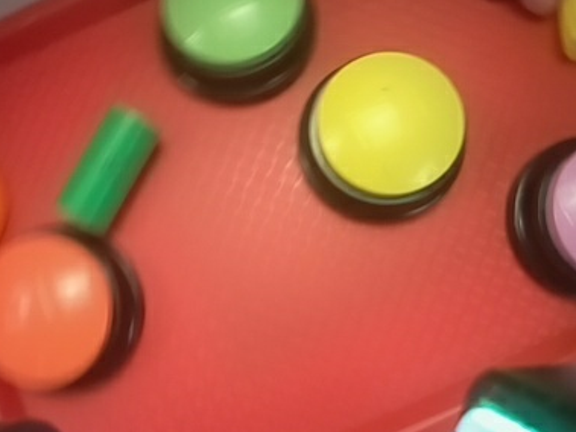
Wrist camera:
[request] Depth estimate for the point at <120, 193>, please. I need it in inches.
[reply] 10.2 inches.
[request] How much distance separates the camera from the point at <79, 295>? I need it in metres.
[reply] 0.234 metres.
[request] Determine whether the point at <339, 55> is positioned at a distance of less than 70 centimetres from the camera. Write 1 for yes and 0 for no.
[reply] 1
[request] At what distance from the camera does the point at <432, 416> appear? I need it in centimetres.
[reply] 24.8 centimetres.
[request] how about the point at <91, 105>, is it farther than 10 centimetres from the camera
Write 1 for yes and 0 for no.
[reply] 1
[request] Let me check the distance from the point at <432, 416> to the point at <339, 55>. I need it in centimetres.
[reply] 20.1 centimetres.
